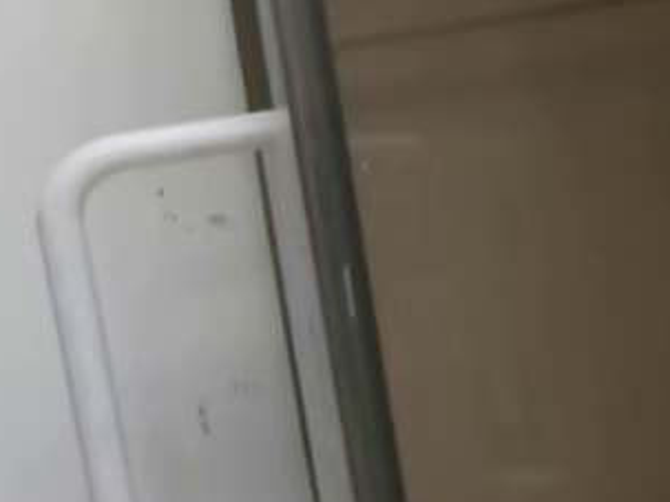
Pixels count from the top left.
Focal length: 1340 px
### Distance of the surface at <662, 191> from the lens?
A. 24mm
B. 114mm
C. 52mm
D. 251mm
D

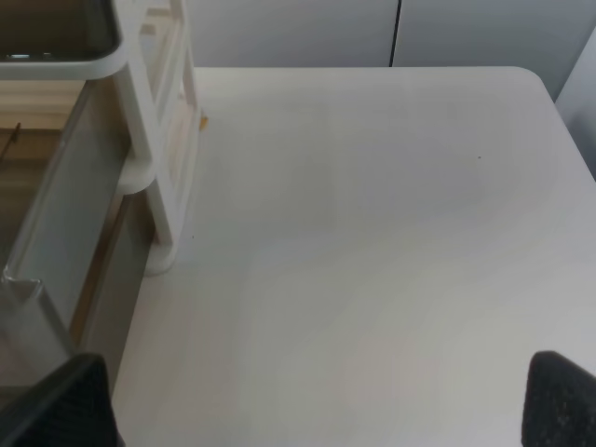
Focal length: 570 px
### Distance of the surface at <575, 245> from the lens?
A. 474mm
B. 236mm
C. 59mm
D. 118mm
A

